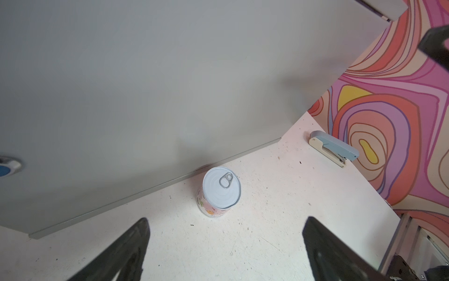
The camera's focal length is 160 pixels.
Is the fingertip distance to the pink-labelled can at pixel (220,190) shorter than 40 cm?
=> Yes
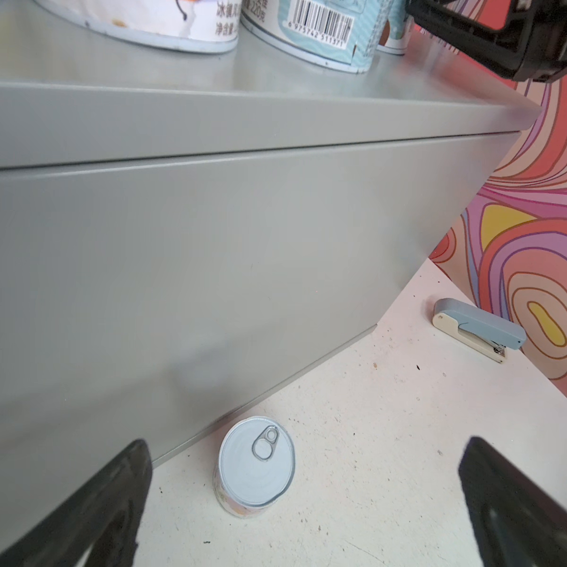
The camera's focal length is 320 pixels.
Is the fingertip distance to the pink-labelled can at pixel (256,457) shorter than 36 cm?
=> Yes
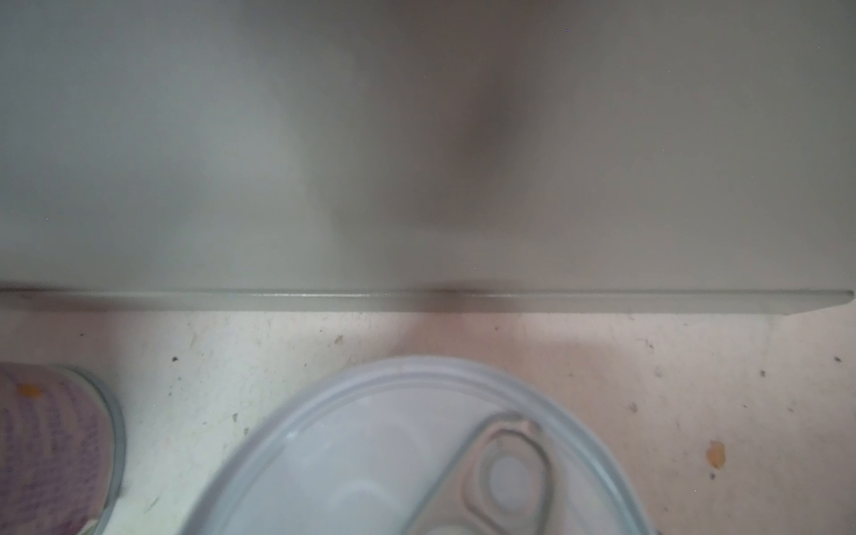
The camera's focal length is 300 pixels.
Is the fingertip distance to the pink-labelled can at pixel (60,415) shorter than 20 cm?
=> Yes
